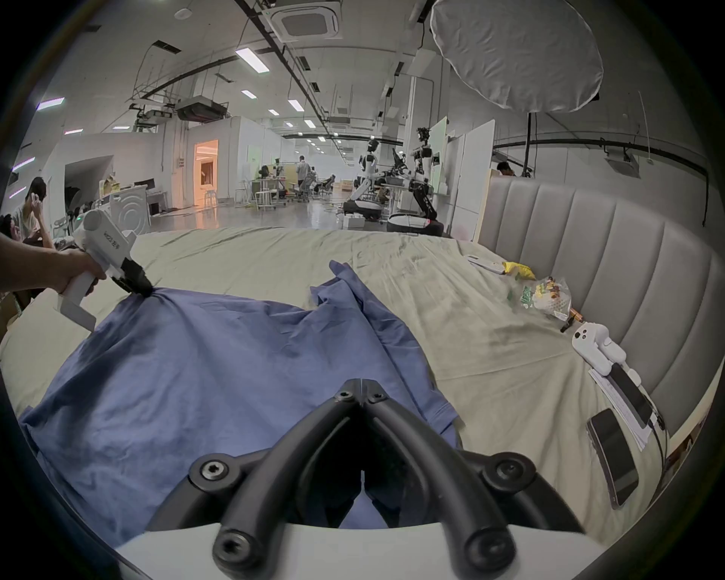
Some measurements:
Prompt: Point (289, 170) — depth, in centimetres? A rough figure will do. Spell it out.
Response: Five hundred sixty-five centimetres.

Prompt: Please tell me the depth of point (254, 342) as seen from the camera. [centimetres] A rough figure will do. Spell it out.
Response: Twenty-four centimetres.

Prompt: How far does point (259, 199) sit from point (289, 170), in centimetres? A rough figure will do. Spell it out.
Response: One hundred eighty-three centimetres.

Prompt: Report the depth value at point (540, 255). [centimetres] A rough figure will do. Spell it out.
Response: Fifty-five centimetres.

Prompt: Of point (456, 395) and point (186, 189), which one is farther from the camera?
Response: Point (186, 189).

Prompt: Is point (259, 199) nearer to the camera than point (452, 313), or the other way round?
Response: Point (452, 313).

Prompt: How far is it from point (186, 189) over to point (540, 255), in centimetres? A rough figure will do. Spell it out.
Response: Eight hundred forty-two centimetres.

Prompt: Estimate the true distance between point (452, 313) and point (254, 342). [centimetres] A rough figure will do. Spell it out.
Response: Thirty-three centimetres.

